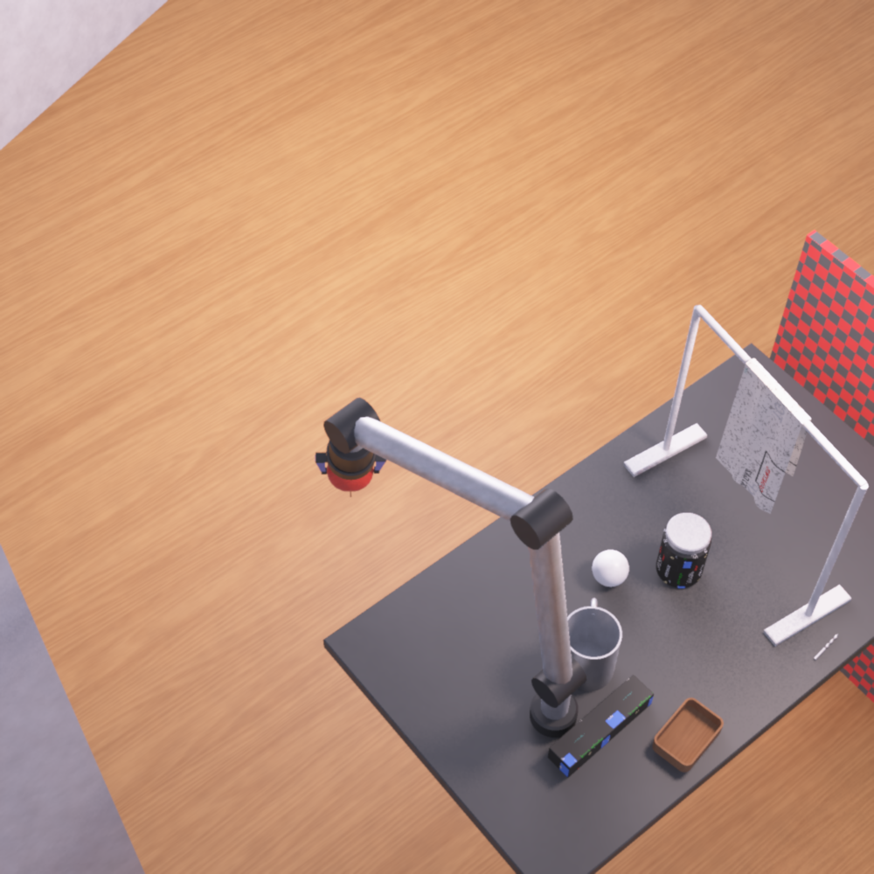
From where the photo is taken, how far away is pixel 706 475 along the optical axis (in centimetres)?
265.8

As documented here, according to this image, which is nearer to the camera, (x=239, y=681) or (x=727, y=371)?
(x=727, y=371)

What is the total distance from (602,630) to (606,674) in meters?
0.07

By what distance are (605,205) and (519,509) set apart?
2351 millimetres

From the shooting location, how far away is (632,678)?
2.39 m

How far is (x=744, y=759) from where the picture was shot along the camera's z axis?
327.0 cm

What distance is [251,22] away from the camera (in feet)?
15.21

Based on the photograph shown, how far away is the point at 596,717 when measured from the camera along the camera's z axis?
2350 mm

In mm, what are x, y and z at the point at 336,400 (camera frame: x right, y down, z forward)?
(-251, -91, 3813)

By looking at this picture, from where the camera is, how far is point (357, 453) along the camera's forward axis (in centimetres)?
224.8

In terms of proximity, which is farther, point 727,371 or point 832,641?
point 727,371

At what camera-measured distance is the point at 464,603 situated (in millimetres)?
2508

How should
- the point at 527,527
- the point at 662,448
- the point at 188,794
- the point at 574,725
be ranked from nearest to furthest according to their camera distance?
1. the point at 527,527
2. the point at 574,725
3. the point at 662,448
4. the point at 188,794

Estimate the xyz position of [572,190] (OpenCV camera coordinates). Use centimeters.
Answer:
(37.7, -68.8, 424.0)

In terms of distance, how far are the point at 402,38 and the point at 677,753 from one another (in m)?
2.86

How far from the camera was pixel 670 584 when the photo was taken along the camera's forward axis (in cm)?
251.8

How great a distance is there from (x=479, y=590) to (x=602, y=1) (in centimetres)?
274.5
